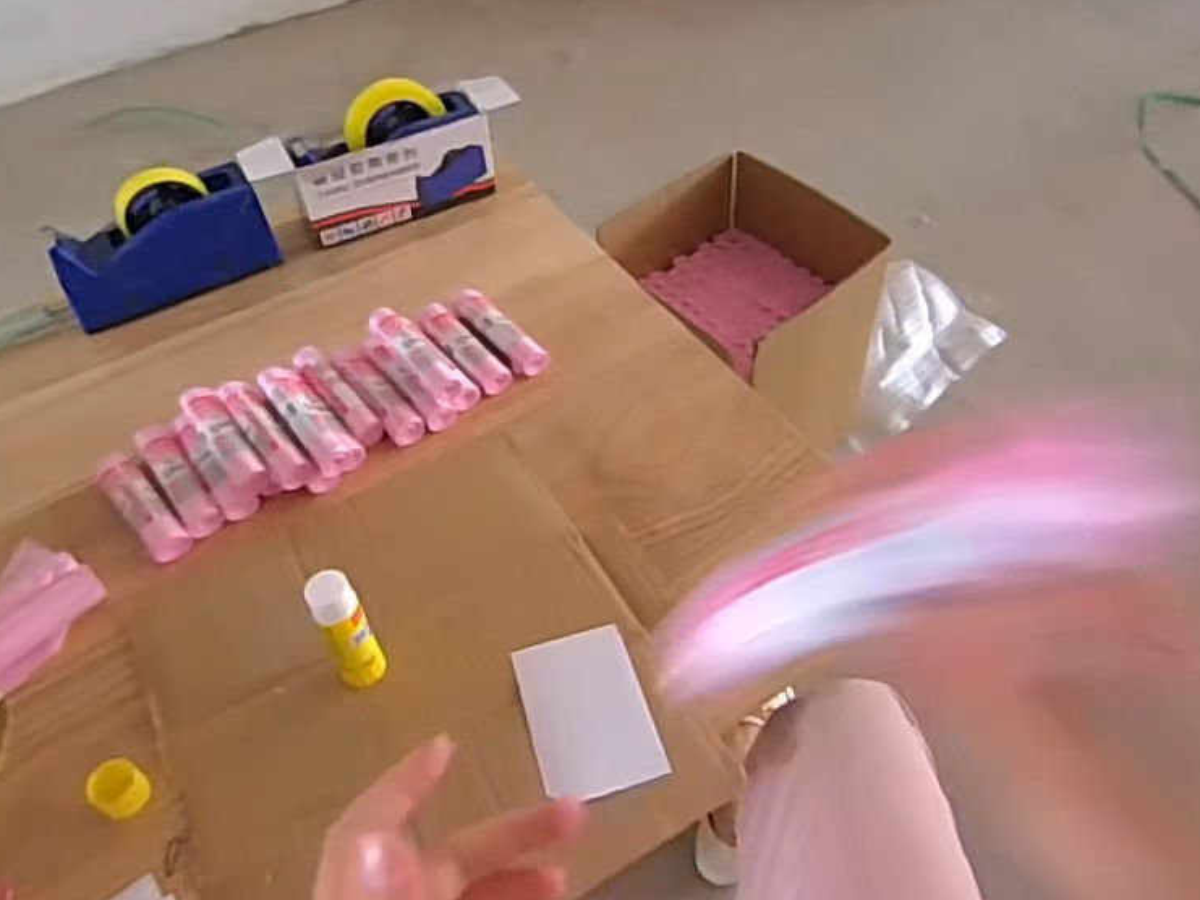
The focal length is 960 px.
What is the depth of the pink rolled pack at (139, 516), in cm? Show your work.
Edge pixels: (107, 459), (178, 560)
Real size: about 10.3 cm
Apparent size = sqrt((178 - 107)^2 + (560 - 459)^2) = 123 px
Depth = focal length * real size / apparent size = 960 * 10.3 / 123 = 80.4 cm
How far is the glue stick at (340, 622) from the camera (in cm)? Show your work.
Edge pixels: (317, 572), (374, 686)
Real size: about 8.7 cm
Apparent size = sqrt((374 - 317)^2 + (686 - 572)^2) = 127 px
Depth = focal length * real size / apparent size = 960 * 8.7 / 127 = 65.8 cm
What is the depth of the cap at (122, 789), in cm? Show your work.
Edge pixels: (84, 789), (153, 789)
Real size: about 4.6 cm
Apparent size = 153 - 84 = 69 px
Depth = focal length * real size / apparent size = 960 * 4.6 / 69 = 64.0 cm
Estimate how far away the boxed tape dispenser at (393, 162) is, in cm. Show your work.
Edge pixels: (251, 183), (513, 89)
Real size: about 30.2 cm
Apparent size = sqrt((513 - 251)^2 + (183 - 89)^2) = 278 px
Depth = focal length * real size / apparent size = 960 * 30.2 / 278 = 104.3 cm
